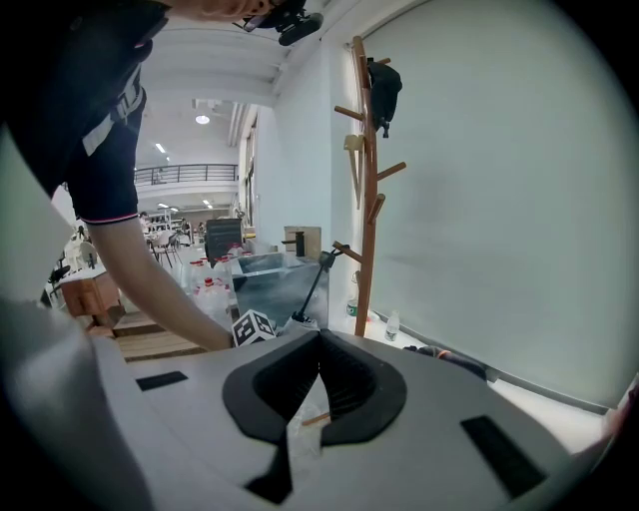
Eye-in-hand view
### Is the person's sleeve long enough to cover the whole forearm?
No, the sleeve is short and the forearm is bare.

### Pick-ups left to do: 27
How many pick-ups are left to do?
27 pick-ups

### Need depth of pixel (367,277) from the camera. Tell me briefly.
Pixel (367,277) sits about 15.3 inches away.

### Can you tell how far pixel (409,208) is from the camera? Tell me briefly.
I'd estimate 25.1 inches.

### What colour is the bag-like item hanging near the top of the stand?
Black

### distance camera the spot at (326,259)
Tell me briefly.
The depth is 13.4 inches.

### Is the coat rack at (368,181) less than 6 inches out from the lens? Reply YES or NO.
NO

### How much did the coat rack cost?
Can't tell from the photo

